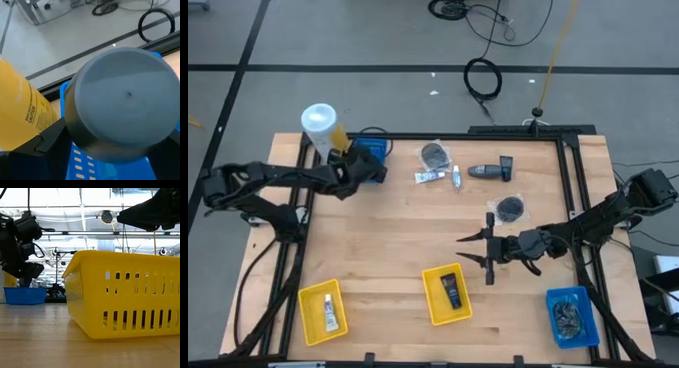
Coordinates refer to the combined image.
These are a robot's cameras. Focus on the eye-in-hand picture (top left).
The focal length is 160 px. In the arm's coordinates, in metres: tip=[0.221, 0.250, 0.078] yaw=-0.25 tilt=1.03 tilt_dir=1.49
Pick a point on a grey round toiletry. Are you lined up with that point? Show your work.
Grey round toiletry: pixel (128, 100)
Where the gripper would land if lowered vertically: (106, 119)
Gap right in the image ≈ 0.017 m
Gap up in the image ≈ -0.016 m, ignoring height (the point only appears above the landing spot because of the viewpoint)
Image right, in the arm's axes = (cos(yaw), sin(yaw)) = (cos(-0.25), sin(-0.25)) = (0.969, -0.247)
Image up, in the arm's axes = (-sin(yaw), cos(yaw)) = (0.247, 0.969)
Move = gap right * image right + gap up * image up = 0.017 * (0.969, -0.247) + (-0.016) * (0.247, 0.969) = (0.013, -0.020) m
Goal = tip + move = (0.221, 0.250) + (0.013, -0.020) = (0.234, 0.230) m
Length of the move = sqrt(0.013^2 + (-0.020)^2) = 0.024 m
Lined up (within 0.02 m)? 0.024 >= 0.02, so no
